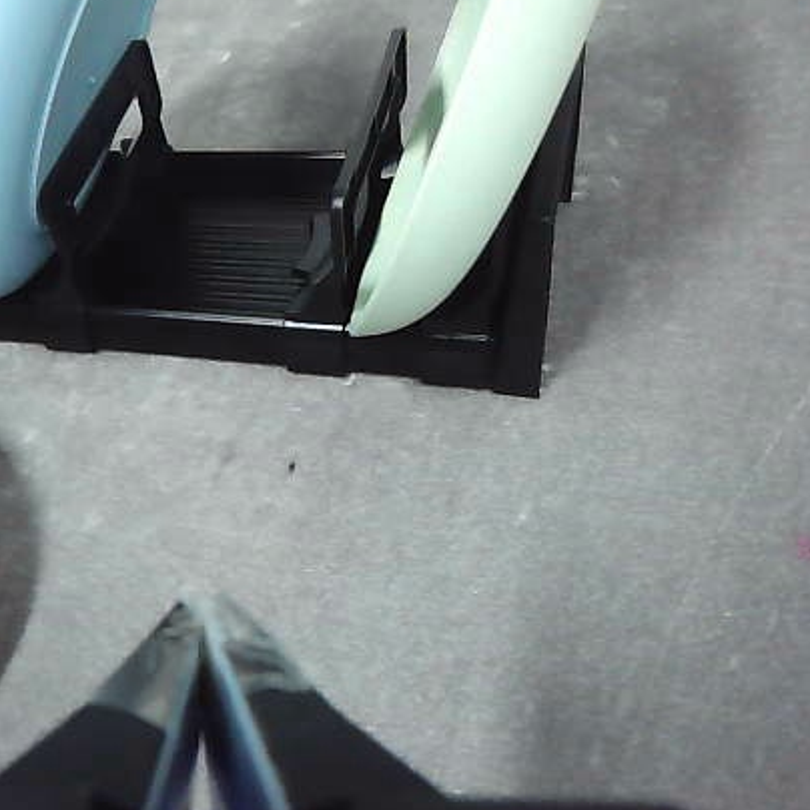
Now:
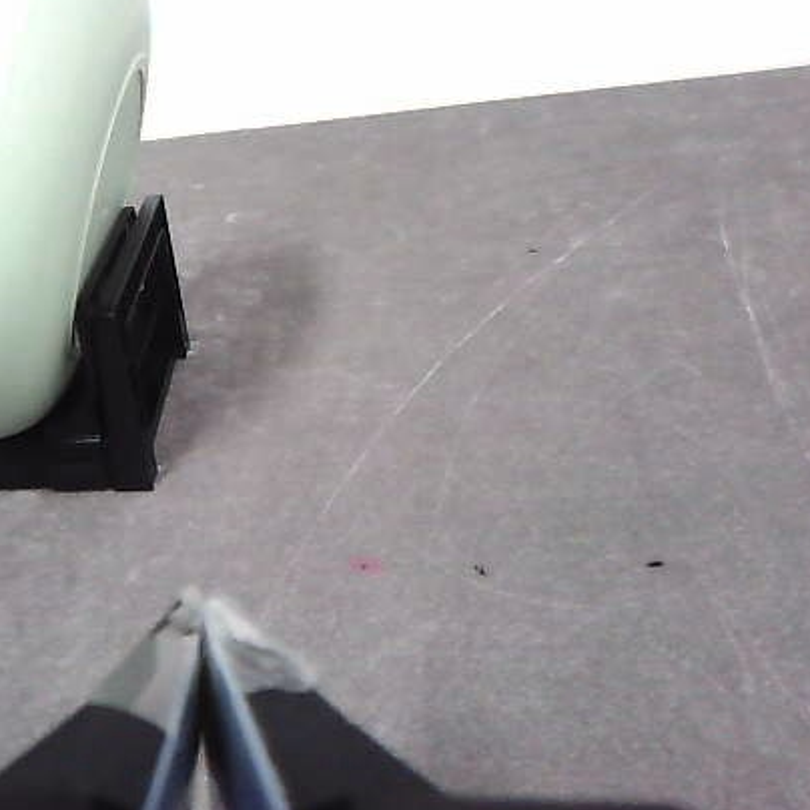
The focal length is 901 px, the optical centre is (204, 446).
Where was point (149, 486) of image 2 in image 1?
[535, 392]
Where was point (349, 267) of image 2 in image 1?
[792, 72]
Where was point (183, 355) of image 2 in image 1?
[567, 199]
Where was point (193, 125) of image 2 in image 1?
out of view
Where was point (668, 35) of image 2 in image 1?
out of view
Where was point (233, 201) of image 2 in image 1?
out of view
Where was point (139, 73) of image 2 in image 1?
out of view
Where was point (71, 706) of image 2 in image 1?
[466, 669]
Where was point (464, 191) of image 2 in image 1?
out of view
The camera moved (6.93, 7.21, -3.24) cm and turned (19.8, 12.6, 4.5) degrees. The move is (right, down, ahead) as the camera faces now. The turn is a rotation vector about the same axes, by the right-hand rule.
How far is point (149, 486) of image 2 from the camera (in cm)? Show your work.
Match in image 1: (535, 392)
Lens distortion: small
With the camera's turn undone = (535, 392) rotated by (-19.8, -12.6, -4.5) degrees = (337, 688)
Disparity in y = 688 - 486 = 202 px
Pixels from centre = 688 - 446 = 242 px
Depth = (focal length * move down - pixels from centre * move ahead) / disparity = (901 * 7.21 - 242 * (-3.24)) / 202 = (6496.21 - (-784.08)) / 202 = 7280.29 / 202 = 36.0 cm
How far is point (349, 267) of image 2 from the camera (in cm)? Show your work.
Match in image 1: (792, 72)
Lens distortion: small
With the camera's turn undone = (792, 72) rotated by (-19.8, -12.6, -4.5) degrees = (495, 393)
Disparity in x = 495 - 349 = 146 px
Pixels from centre = 495 - 204 = 291 px
Depth = (focal length * move right - pixels from centre * move ahead) / disparity = (901 * 6.93 - 291 * (-3.24)) / 146 = (6243.93 - (-942.84)) / 146 = 7186.77 / 146 = 49.2 cm
